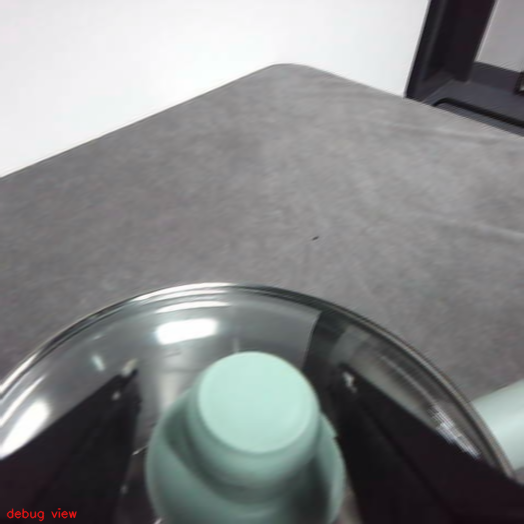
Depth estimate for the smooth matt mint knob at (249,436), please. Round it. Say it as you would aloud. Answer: Ten centimetres.
